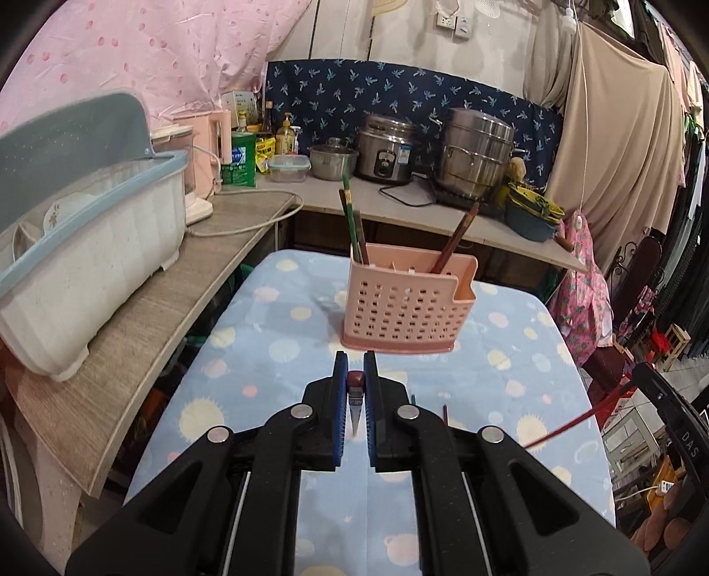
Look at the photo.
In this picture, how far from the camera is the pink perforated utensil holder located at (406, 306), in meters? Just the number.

0.356

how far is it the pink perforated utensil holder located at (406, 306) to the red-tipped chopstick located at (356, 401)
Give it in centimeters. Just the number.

25.1

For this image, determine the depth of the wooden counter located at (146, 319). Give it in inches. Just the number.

11.8

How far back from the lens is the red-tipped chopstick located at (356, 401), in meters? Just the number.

0.116

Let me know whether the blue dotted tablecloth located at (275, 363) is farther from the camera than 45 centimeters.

no

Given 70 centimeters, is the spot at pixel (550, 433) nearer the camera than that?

yes

